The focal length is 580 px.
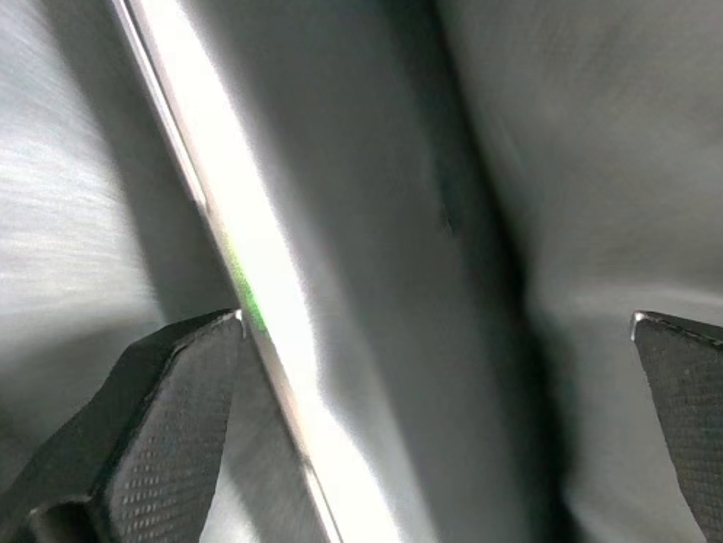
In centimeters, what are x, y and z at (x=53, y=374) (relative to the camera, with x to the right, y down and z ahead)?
(-5.2, 1.7, 9.9)

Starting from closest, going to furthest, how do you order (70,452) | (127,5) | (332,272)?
(70,452), (127,5), (332,272)

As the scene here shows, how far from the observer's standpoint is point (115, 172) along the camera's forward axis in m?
0.09

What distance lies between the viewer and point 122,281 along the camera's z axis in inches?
3.73

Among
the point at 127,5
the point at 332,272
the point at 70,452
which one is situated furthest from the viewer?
the point at 332,272

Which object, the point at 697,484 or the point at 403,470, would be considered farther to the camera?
the point at 403,470

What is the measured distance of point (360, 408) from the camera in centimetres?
13.1

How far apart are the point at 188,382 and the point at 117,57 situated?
0.171 feet

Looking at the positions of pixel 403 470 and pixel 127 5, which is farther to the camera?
pixel 403 470

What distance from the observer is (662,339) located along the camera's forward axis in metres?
0.09

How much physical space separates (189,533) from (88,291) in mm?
40

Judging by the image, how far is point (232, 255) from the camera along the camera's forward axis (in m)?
0.11

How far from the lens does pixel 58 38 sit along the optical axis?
0.10 m

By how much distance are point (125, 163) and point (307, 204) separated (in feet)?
0.13

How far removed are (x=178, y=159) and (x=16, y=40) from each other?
0.099ft

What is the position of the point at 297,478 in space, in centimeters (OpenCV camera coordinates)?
(-1.3, 4.1, 11.6)

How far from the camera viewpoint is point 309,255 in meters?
0.12

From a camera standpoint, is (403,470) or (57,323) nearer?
(57,323)

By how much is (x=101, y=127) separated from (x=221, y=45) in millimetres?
26

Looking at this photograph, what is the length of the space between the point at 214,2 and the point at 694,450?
0.353ft

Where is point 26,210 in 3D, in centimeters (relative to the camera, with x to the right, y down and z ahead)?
(-5.5, -1.0, 9.6)

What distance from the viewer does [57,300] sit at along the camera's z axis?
0.326 feet

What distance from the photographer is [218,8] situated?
0.10 meters
